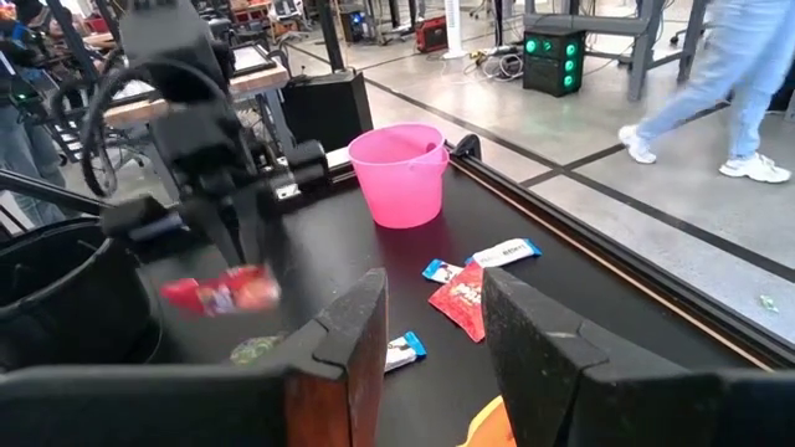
Q: Tell me whether the hand should shift up or down, as the wrist camera sees it, to point at the red crinkly candy packet seen at <244, 291>.
A: Down
Q: Lateral shift needed to align the end effector with the red crinkly candy packet seen at <244, 291> (millimetres)? Roughly is fine.
A: Left by 118 mm
Q: How far ahead along the tool axis is the red crinkly candy packet seen at <244, 291> from the TCP (millimetres)? Roughly is fine.
A: 151 mm
